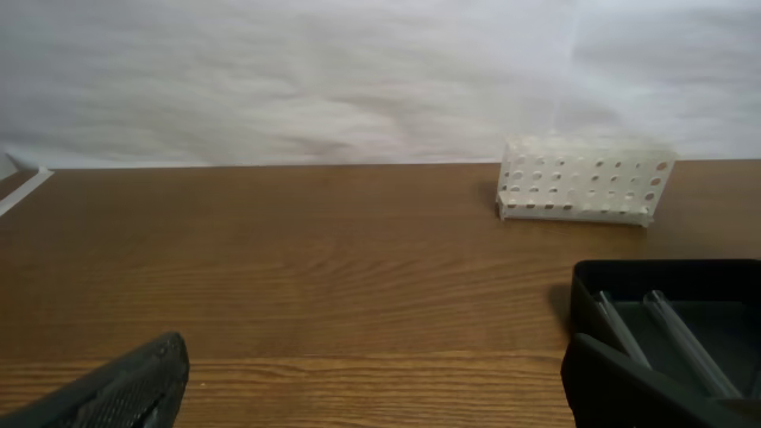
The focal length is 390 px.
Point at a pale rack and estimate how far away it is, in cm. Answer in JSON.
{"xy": [572, 178], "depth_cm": 45.2}
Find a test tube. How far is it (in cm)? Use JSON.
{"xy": [715, 379], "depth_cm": 27.8}
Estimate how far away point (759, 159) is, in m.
0.64
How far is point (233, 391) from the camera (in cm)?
27.9
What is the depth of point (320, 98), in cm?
58.4
